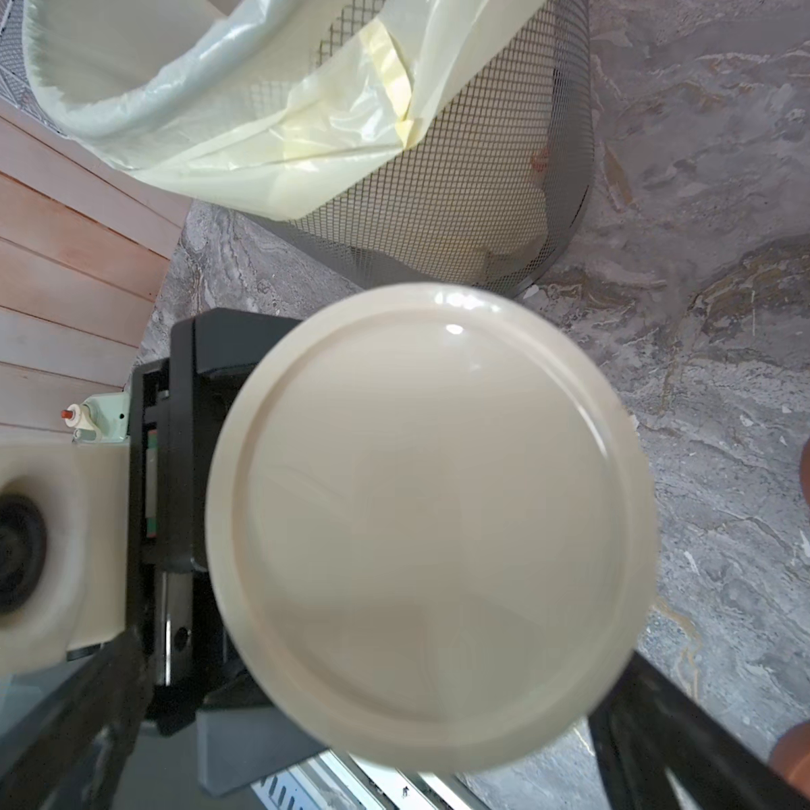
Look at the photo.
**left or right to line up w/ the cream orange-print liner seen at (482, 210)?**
Pretty sure it's right.

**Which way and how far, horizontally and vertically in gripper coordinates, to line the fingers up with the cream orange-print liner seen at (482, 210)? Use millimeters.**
Move the gripper 68 mm to the right and 61 mm up.

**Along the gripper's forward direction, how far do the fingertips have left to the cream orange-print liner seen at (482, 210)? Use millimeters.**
I'd say 238 mm.

